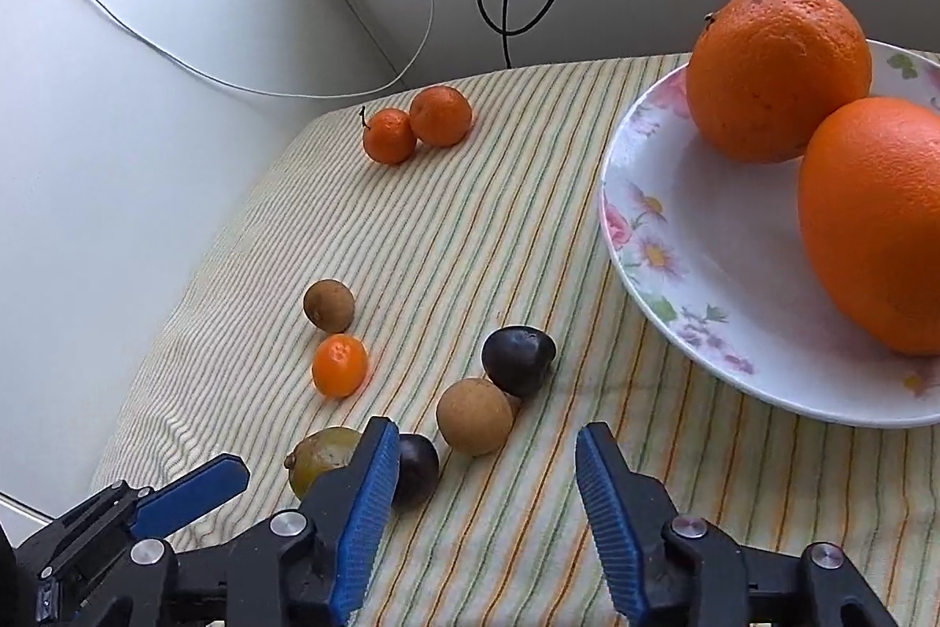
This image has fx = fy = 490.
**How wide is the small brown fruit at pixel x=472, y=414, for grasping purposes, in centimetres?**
2.3 centimetres

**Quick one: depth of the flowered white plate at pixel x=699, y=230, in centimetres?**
15.6 centimetres

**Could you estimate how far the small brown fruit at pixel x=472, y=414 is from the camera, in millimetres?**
149 millimetres

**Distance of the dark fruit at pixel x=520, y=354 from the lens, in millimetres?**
158 millimetres

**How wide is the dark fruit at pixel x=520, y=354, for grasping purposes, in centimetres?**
2.3 centimetres

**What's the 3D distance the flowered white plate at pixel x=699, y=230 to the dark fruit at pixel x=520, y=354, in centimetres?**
7.6 centimetres

